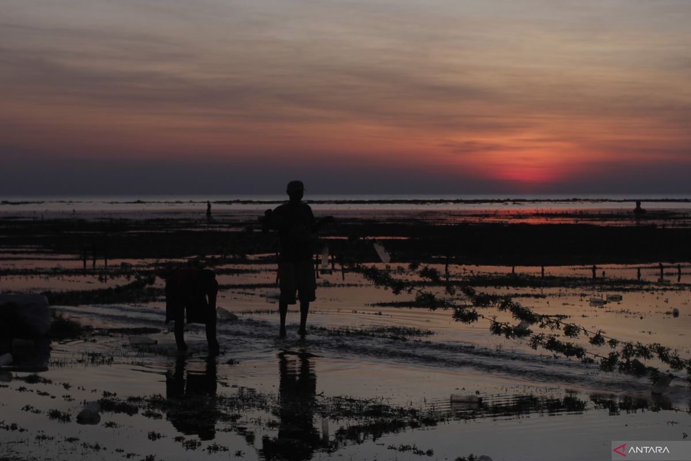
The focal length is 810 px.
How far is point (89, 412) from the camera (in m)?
9.562
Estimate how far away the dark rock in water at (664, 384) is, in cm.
1164.1
